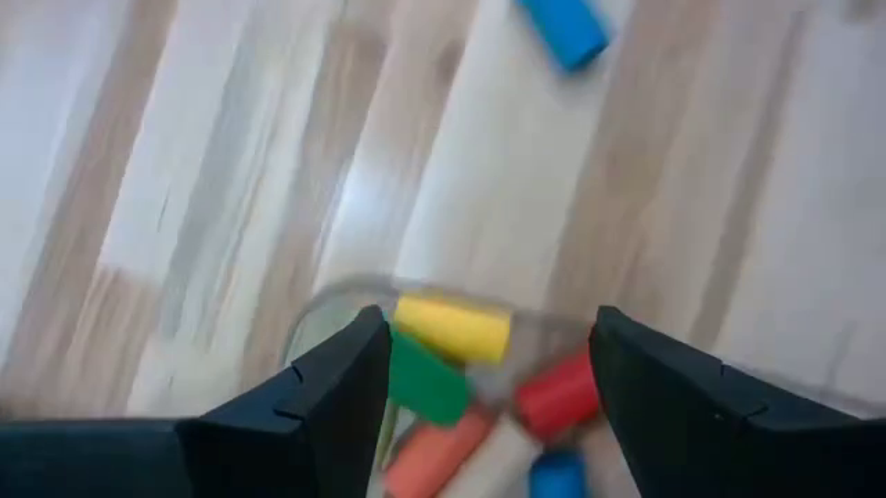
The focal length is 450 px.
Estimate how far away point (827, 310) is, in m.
0.258
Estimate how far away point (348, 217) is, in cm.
26.6
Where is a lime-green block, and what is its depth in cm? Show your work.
Position in the image: (429, 388)
Opposite edges: (406, 407), (436, 357)
Size in the image = sqrt((436 - 406)^2 + (407 - 357)^2) = 58 px
True size ≈ 2.9 cm
Depth = focal length * true size / size in the image = 450 * 2.9 / 58 = 22.5 cm
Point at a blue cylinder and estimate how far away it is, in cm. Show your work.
Position in the image: (551, 471)
Opposite edges: (530, 474), (584, 474)
Size in the image = 584 - 530 = 54 px
True size ≈ 2.9 cm
Depth = focal length * true size / size in the image = 450 * 2.9 / 54 = 24.2 cm
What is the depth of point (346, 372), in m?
0.072
